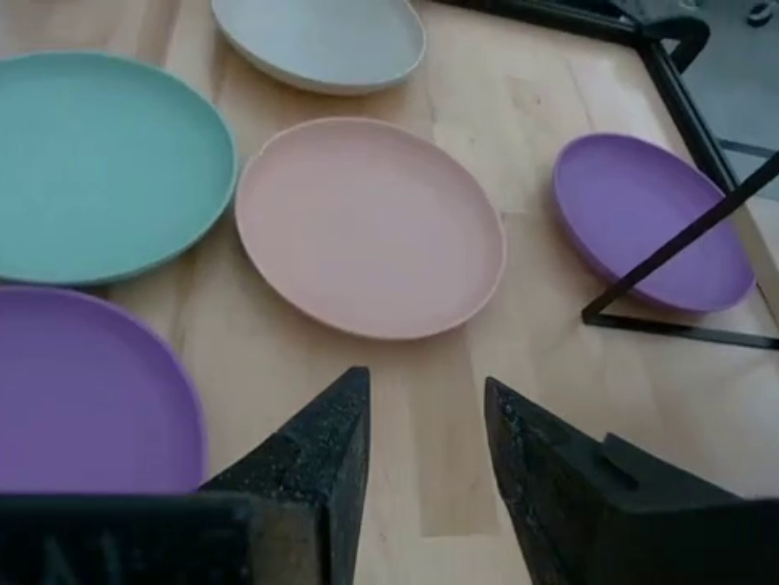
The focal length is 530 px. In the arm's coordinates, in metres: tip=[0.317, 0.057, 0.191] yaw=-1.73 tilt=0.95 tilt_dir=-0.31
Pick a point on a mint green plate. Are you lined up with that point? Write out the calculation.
Mint green plate: pixel (62, 163)
Spot straight below the gripper: (312, 539)
Offset right in the picture ~ -0.184 m
Offset up in the picture ~ 0.226 m
Picture right, in the arm's axes = (cos(yaw), sin(yaw)) = (cos(-1.73), sin(-1.73)) = (-0.159, -0.987)
Picture up, in the arm's axes = (-sin(yaw), cos(yaw)) = (0.987, -0.159)
Move = offset right * picture right + offset up * picture up = -0.184 * (-0.159, -0.987) + 0.226 * (0.987, -0.159) = (0.252, 0.146) m
Target = tip + move = (0.317, 0.057) + (0.252, 0.146) = (0.569, 0.203) m
Length of the move = sqrt(0.252**2 + 0.146**2) = 0.291 m
Lined up (within 0.02 m)? 0.291 >= 0.02, so no
